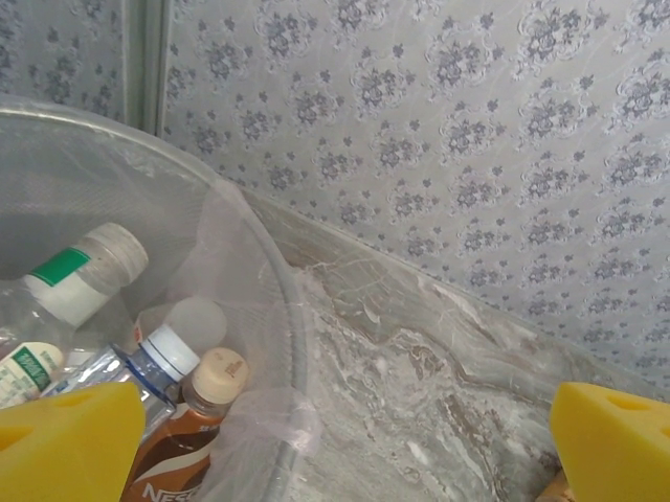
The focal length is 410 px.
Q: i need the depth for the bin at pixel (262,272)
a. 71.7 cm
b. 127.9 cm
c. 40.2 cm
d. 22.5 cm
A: d. 22.5 cm
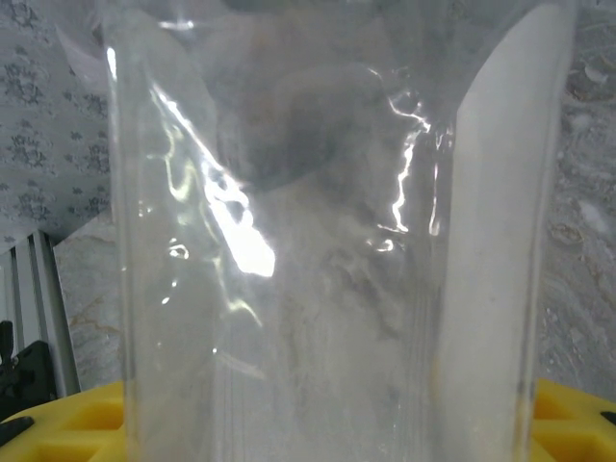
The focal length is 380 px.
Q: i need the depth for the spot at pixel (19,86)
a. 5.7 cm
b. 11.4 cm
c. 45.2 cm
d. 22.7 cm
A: c. 45.2 cm
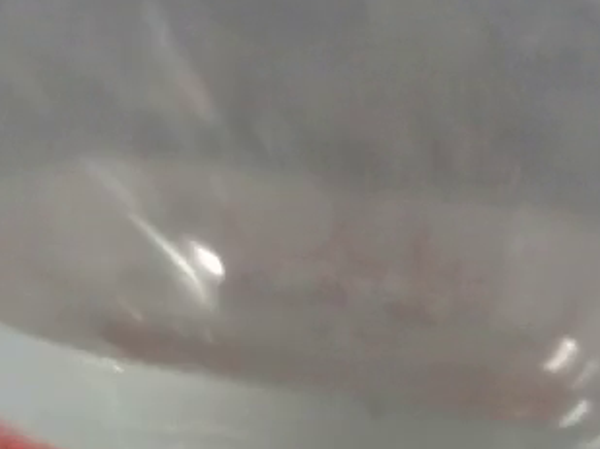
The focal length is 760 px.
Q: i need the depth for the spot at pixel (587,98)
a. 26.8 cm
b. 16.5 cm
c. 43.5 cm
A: c. 43.5 cm
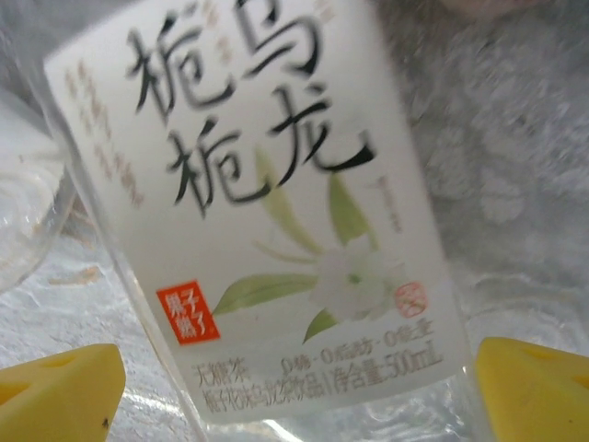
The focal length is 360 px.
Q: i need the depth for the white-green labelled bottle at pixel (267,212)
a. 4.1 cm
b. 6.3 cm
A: b. 6.3 cm
